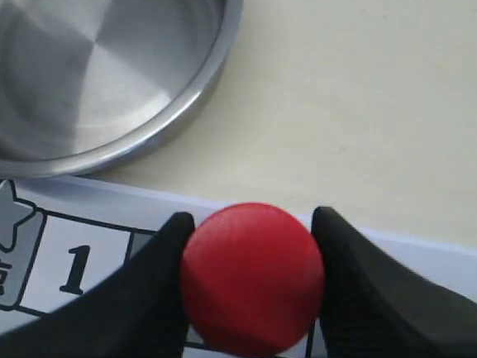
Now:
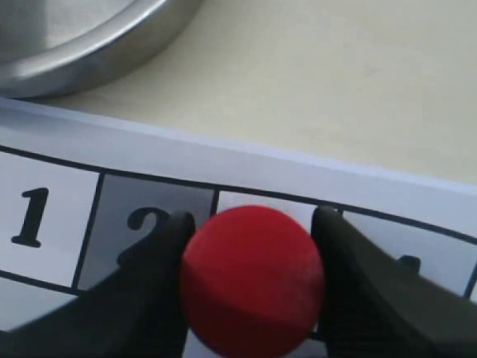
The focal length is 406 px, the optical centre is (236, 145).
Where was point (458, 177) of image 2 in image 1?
[415, 234]
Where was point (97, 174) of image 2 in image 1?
[128, 233]
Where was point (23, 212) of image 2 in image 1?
[69, 265]
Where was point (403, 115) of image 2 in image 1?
[370, 184]
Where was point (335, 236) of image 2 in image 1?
on the gripper
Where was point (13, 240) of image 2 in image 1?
[61, 289]
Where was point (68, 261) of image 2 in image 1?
hidden
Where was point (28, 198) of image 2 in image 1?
[73, 254]
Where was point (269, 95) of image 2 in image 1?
[265, 169]
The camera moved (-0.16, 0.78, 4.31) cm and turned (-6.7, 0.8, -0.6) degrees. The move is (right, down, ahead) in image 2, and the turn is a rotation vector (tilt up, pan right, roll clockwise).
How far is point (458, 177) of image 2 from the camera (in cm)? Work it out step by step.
Match in image 1: (415, 234)
Lens distortion: small
Without the rotation = (415, 234) rotated by (6.7, -0.8, 0.6) degrees = (404, 187)
Parallax in x = 404 - 458 = -54 px
Pixels from centre = 404 - 236 = 168 px
Depth = (focal length * move right - pixels from centre * move ahead) / parallax = (406 * (-0.16) - 168 * 4.31) / (-54) = (-64.96 - 724.08) / (-54) = -789.04 / (-54) = 14.6 cm
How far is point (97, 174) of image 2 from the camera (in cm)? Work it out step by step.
Match in image 1: (128, 233)
Lens distortion: small
Without the rotation = (128, 233) rotated by (6.7, -0.8, 0.6) degrees = (123, 183)
Parallax in x = 123 - 97 = 26 px
Pixels from centre = 123 - 236 = -113 px
Depth = (focal length * move right - pixels from centre * move ahead) / parallax = (406 * (-0.16) - (-113) * 4.31) / 26 = (-64.96 - (-487.03)) / 26 = 422.07 / 26 = 16.2 cm
